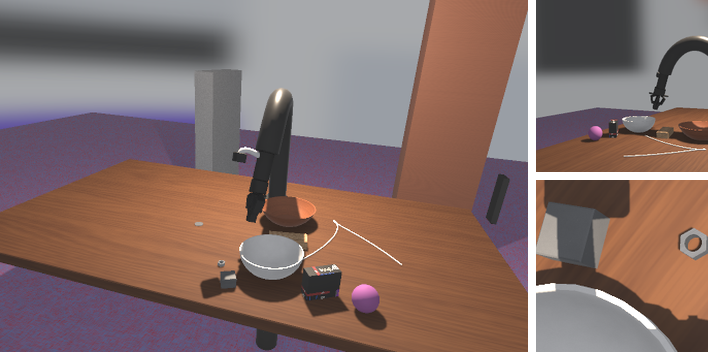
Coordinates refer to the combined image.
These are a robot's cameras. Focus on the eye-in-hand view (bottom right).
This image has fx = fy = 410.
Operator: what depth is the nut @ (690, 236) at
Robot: 24.9 centimetres
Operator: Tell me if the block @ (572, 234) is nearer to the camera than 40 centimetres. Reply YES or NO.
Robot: YES
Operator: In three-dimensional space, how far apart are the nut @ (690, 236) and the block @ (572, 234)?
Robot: 7.2 centimetres
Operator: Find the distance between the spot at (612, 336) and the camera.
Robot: 24.9 centimetres
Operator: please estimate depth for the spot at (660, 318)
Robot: 25.4 centimetres
